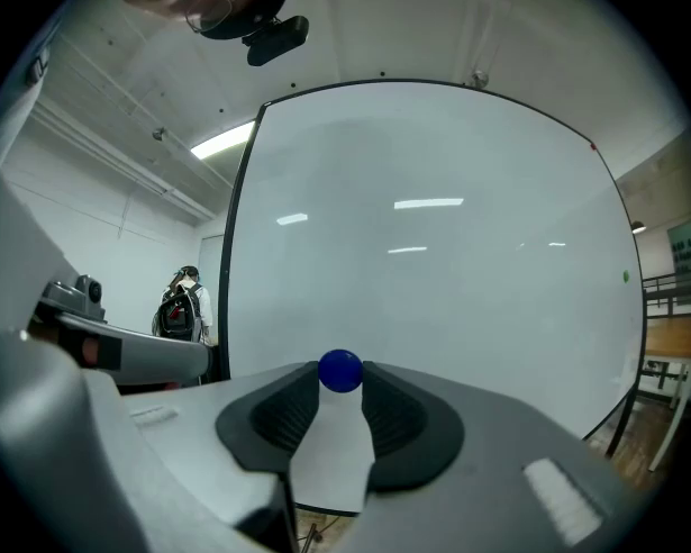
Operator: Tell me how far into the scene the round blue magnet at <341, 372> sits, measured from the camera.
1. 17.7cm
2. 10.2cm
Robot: 2.
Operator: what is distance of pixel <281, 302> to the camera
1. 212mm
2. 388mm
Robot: 1.
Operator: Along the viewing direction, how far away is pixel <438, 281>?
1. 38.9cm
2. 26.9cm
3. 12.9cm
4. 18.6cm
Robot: 4.
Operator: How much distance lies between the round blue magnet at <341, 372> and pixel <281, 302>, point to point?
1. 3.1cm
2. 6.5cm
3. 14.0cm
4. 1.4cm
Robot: 3.
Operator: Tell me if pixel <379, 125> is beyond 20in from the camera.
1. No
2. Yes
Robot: 1.
